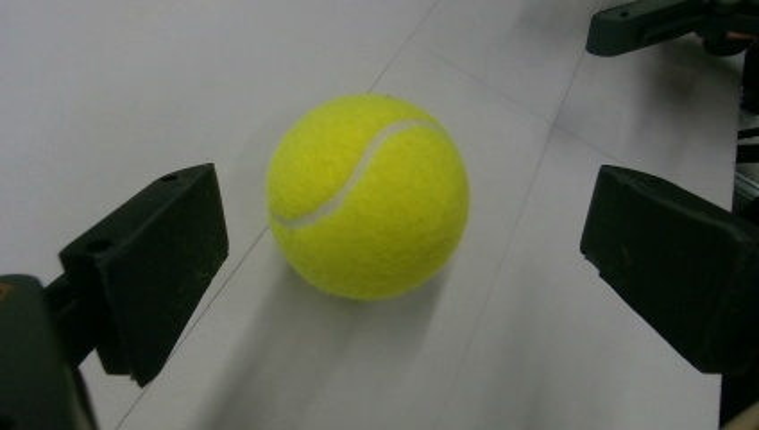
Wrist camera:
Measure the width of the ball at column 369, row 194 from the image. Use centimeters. The ball at column 369, row 194 is roughly 6.0 centimeters across.
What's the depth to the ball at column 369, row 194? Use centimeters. The camera sees the ball at column 369, row 194 at a depth of 10.0 centimeters.
